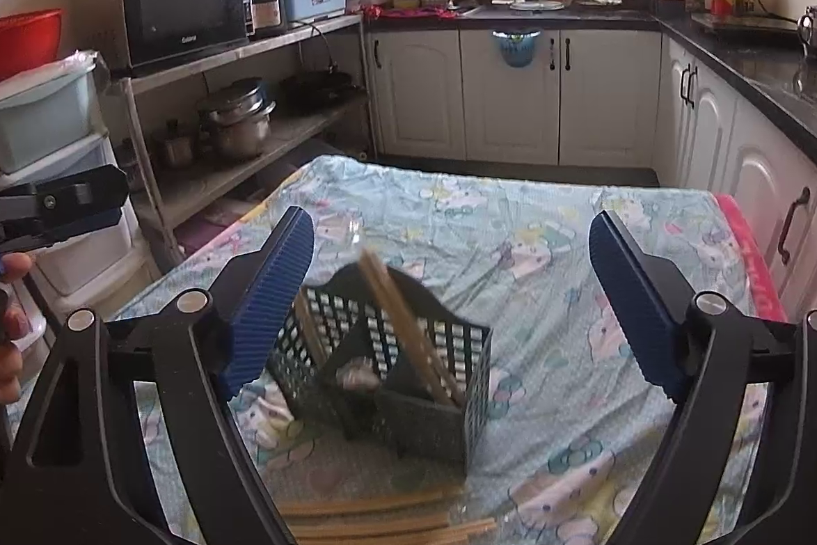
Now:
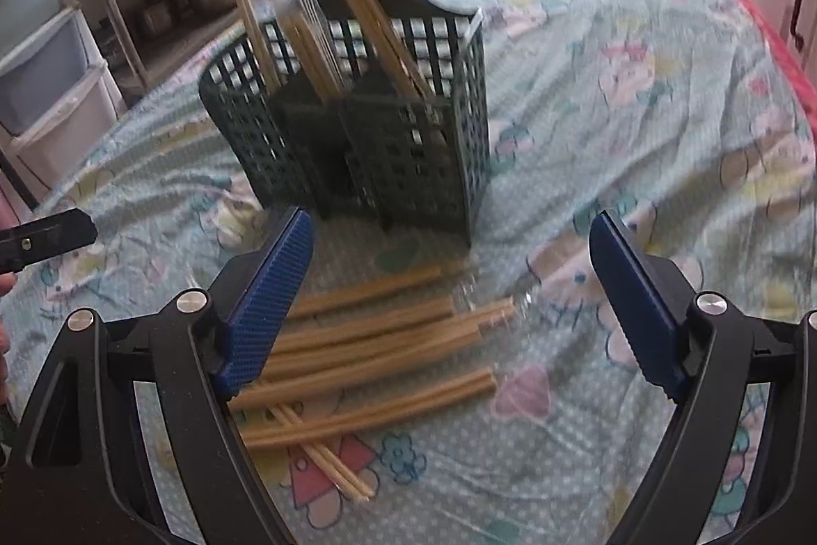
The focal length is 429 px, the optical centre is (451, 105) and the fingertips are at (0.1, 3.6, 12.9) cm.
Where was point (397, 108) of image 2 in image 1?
[420, 405]
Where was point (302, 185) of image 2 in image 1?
[329, 408]
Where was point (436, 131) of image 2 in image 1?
[447, 401]
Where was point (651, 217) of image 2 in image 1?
[609, 464]
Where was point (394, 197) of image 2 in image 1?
[409, 440]
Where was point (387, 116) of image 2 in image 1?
[411, 406]
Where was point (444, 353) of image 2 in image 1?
out of view
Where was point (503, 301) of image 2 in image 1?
[487, 519]
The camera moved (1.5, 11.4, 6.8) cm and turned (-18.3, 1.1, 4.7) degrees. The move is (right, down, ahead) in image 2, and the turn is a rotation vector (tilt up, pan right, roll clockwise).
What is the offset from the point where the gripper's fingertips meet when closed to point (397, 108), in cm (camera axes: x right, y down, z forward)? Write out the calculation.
Same point in image 1: (420, 405)
Lens distortion: too large to triangulate
Depth: about 20.9 cm
Right of the camera = (x - centre x) * depth / focal length = (397 - 451) * 20.9 / 429 = -2.6 cm
Down from the camera = (y - centre y) * depth / focal length = (108 - 105) * 20.9 / 429 = 0.1 cm
From the fingertips = (right, down, depth) - fingertips = (-2.6, 0.1, 20.9) - (0.1, 3.6, 12.9) = (-2.7, -3.5, 8.0) cm
Would the fingertips close on that exact spot? no
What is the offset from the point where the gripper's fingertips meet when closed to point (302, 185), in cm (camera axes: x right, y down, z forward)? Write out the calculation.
Same point in image 1: (329, 408)
Lens distortion: too large to triangulate
Depth: about 27.8 cm
Right of the camera: about -10.3 cm
Down from the camera: about 5.5 cm
From the fingertips = (right, down, depth) - fingertips = (-10.3, 5.5, 27.8) - (0.1, 3.6, 12.9) = (-10.4, 1.9, 14.9) cm
Would the fingertips close on that exact spot? no
